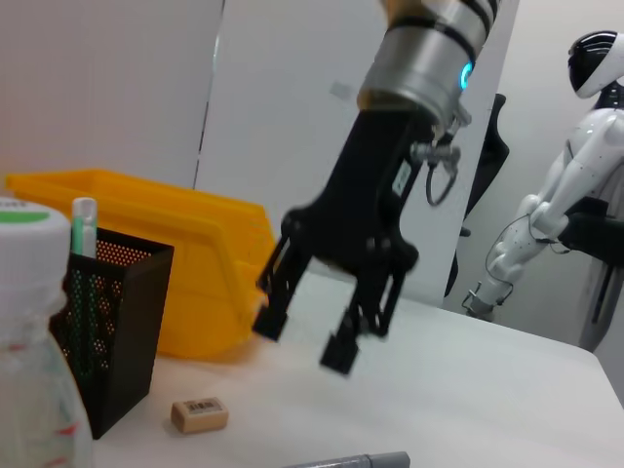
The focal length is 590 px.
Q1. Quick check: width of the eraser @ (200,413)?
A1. The physical width of the eraser @ (200,413) comes out to 21 mm.

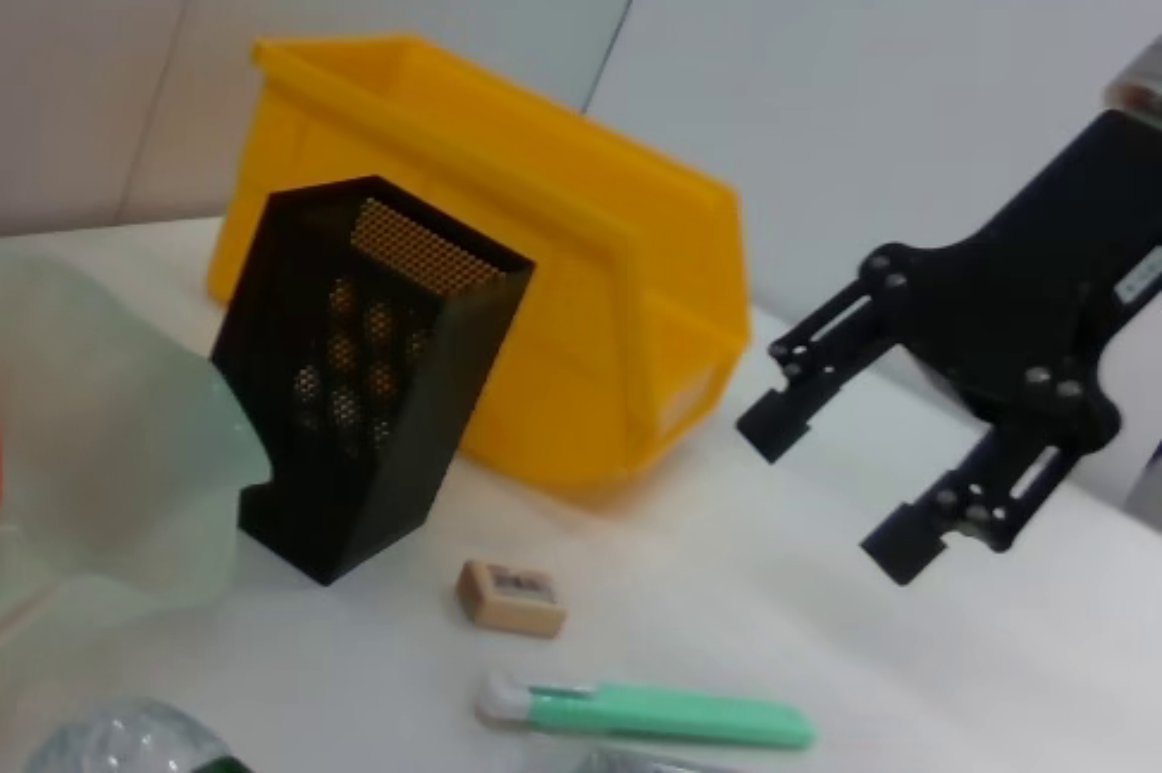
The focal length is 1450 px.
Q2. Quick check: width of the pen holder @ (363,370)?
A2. The physical width of the pen holder @ (363,370) comes out to 94 mm.

